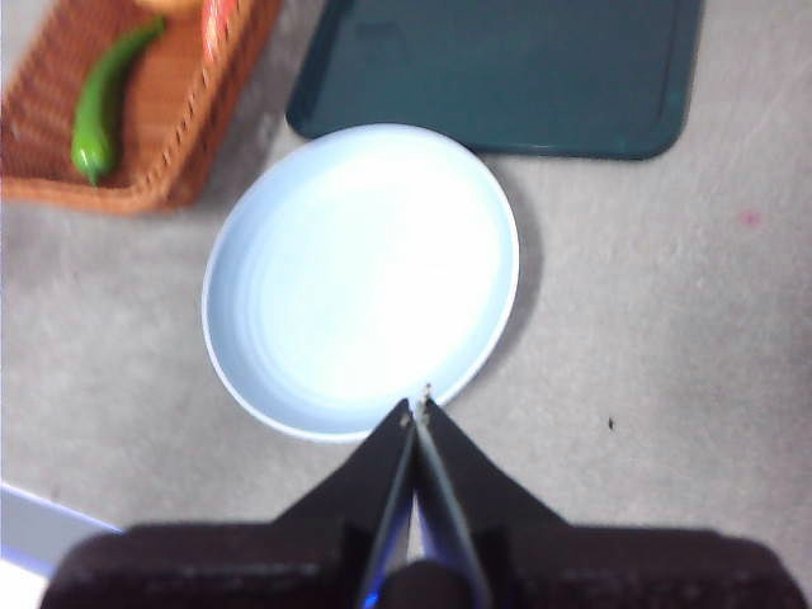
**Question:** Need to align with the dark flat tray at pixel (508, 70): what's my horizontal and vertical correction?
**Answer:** 6.0 centimetres right, then 7.8 centimetres up

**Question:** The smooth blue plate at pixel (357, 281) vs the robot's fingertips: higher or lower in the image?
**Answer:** higher

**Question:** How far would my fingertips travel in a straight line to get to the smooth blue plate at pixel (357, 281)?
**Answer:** about 24.6 centimetres

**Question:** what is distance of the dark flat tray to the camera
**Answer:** about 37.7 centimetres

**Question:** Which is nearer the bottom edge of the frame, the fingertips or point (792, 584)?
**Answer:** point (792, 584)

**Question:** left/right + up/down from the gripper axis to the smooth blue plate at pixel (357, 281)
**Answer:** 3.8 centimetres left, then 4.6 centimetres down

